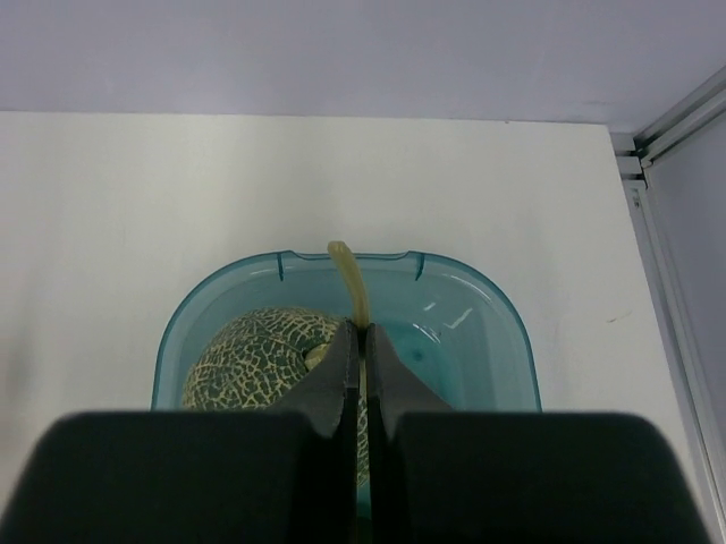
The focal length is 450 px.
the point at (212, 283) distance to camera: 0.290 metres
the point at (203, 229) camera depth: 0.383 metres
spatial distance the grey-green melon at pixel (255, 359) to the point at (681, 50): 0.446 metres
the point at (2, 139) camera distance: 0.380 metres
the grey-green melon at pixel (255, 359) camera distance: 0.187 metres
